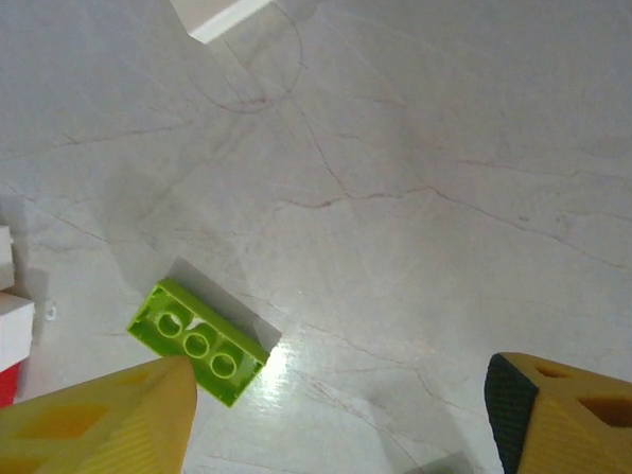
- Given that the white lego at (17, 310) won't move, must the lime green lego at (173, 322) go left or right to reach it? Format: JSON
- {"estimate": "left"}
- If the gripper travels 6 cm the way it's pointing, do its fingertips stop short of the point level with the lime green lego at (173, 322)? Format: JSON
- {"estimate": true}
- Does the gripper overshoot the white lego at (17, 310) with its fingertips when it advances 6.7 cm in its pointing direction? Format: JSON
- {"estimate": false}
